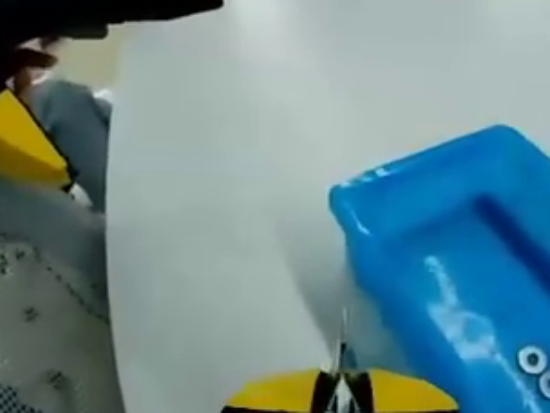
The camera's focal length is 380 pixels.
camera to the blue container at 518,274 distance pls -> 18.0 cm from the camera.
Camera distance of the spot at pixel 440,115? -> Somewhere near 29.4 cm.
I need to know which is nearer the camera, the spot at pixel 288,296 or the spot at pixel 274,40. -> The spot at pixel 288,296, by the look of it.
What's the distance to the spot at pixel 435,258 from the camera position? -> It's roughly 20.0 cm from the lens.
